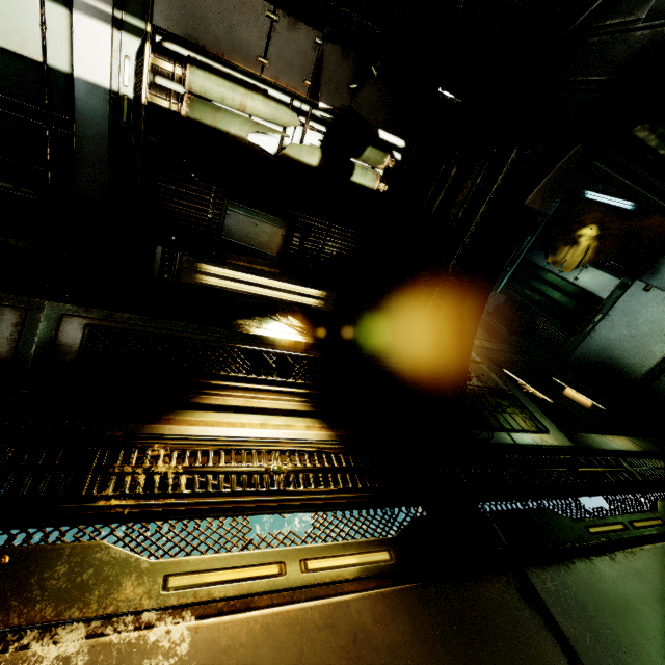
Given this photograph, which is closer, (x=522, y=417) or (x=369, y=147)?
(x=369, y=147)

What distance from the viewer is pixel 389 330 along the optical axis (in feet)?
13.9

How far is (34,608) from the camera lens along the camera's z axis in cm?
148

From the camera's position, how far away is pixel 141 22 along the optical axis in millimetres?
3109

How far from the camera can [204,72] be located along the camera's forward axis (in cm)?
340

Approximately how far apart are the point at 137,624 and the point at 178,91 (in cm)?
448

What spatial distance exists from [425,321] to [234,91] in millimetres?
3317

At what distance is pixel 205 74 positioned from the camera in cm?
341

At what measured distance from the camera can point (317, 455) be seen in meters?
2.77

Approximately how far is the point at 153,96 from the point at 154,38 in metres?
0.50

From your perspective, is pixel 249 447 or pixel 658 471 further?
pixel 658 471

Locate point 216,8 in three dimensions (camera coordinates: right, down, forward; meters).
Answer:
(-1.11, -3.10, 3.18)

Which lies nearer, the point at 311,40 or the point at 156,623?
the point at 156,623

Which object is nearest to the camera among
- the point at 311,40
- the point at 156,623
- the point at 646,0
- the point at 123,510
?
the point at 156,623

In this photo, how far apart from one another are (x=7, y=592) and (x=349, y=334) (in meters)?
3.10

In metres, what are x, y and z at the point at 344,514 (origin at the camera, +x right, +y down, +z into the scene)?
(0.09, 1.37, 2.50)

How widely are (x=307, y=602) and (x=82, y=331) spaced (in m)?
2.49

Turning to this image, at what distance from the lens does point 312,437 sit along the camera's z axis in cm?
294

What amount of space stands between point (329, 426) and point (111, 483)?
1.72m

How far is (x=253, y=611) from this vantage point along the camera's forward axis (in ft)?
5.82

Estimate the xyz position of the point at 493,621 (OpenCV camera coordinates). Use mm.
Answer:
(1048, 1889, 2170)

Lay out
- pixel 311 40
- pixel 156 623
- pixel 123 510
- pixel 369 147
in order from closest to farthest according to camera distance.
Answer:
pixel 156 623 → pixel 123 510 → pixel 311 40 → pixel 369 147

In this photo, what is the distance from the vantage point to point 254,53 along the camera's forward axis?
3.43 m
